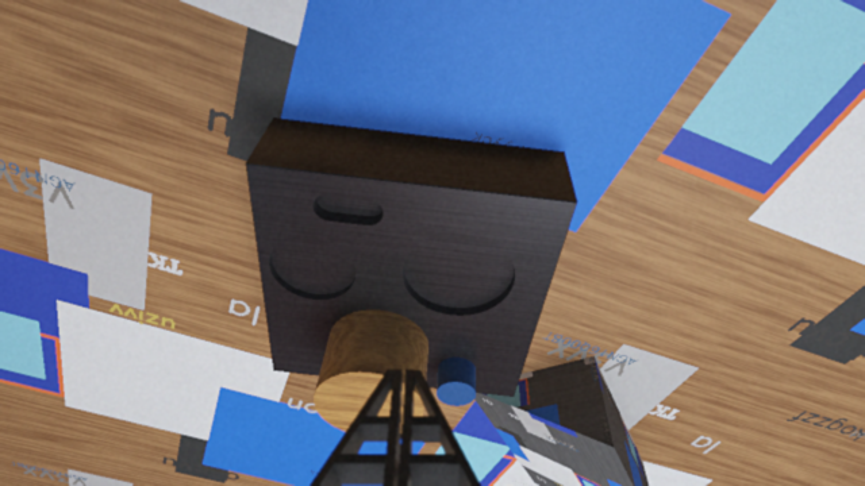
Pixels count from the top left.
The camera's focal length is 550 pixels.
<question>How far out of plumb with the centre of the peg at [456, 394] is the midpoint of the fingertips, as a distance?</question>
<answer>13.9 centimeters</answer>
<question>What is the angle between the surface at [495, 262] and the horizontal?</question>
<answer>0 deg</answer>
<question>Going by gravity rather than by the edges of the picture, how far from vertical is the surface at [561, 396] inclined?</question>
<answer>0 deg</answer>
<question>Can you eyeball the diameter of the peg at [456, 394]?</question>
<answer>2.2 centimeters</answer>
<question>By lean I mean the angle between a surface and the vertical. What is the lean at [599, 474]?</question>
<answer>54 deg</answer>
